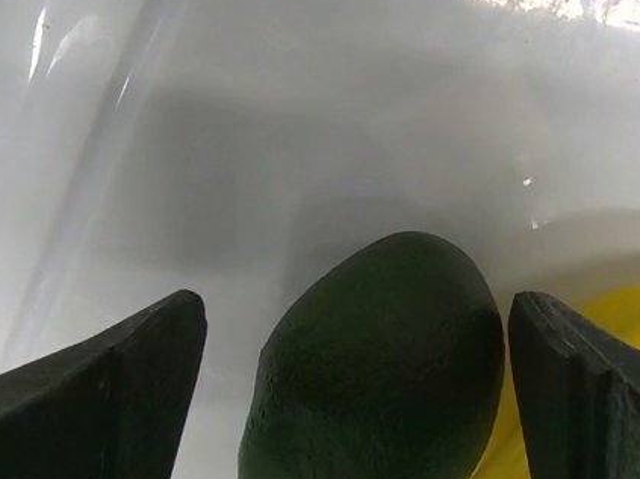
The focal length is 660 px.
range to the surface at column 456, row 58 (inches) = 6.1
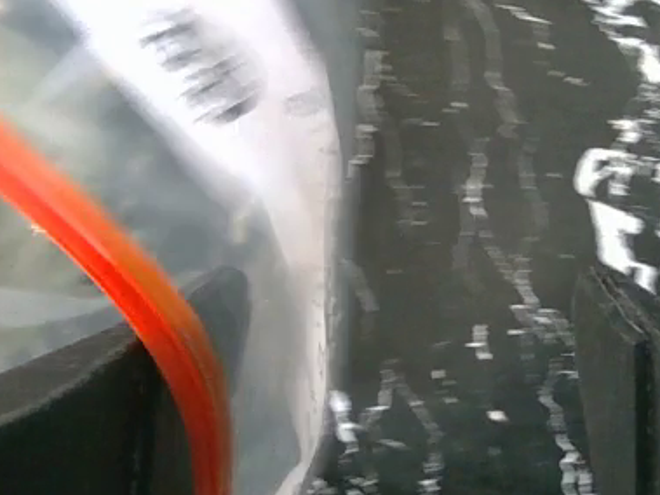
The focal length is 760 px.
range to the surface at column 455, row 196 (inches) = 13.0
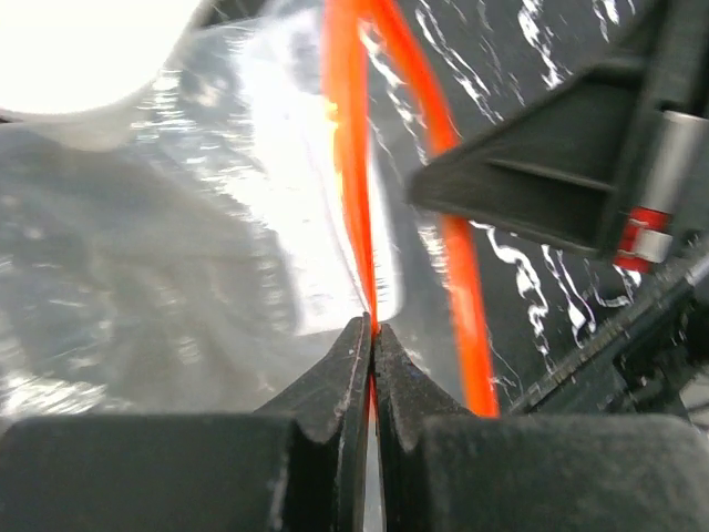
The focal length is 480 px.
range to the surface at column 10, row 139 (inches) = 11.3
